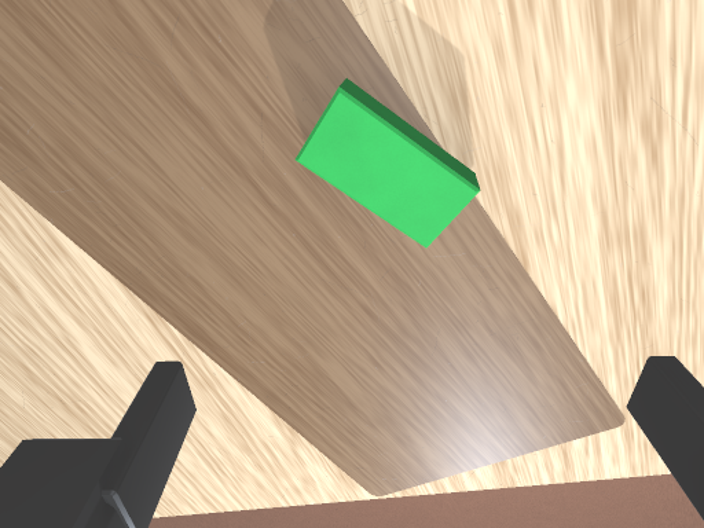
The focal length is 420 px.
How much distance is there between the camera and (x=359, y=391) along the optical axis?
312 mm

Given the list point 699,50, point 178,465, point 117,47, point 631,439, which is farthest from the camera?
point 178,465

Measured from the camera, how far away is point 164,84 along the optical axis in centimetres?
21.0

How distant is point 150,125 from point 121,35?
0.042m

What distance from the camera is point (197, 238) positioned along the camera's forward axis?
10.16 inches

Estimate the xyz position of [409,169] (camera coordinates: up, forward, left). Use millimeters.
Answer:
(43, 191, -26)

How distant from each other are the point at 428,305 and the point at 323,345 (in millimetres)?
80

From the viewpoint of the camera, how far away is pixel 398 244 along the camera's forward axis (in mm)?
241

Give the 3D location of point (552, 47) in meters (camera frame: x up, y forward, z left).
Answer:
(0.093, 0.180, -0.086)

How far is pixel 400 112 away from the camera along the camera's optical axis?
20.2 centimetres

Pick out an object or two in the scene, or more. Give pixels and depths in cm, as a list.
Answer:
- block (387,165): 19.1 cm

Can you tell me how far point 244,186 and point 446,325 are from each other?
0.149 m

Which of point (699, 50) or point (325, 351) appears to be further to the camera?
point (325, 351)

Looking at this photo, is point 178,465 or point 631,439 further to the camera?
point 178,465

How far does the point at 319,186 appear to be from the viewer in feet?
0.750

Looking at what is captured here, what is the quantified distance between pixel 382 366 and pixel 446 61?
0.642ft

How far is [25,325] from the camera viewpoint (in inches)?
12.74

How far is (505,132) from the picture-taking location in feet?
0.661
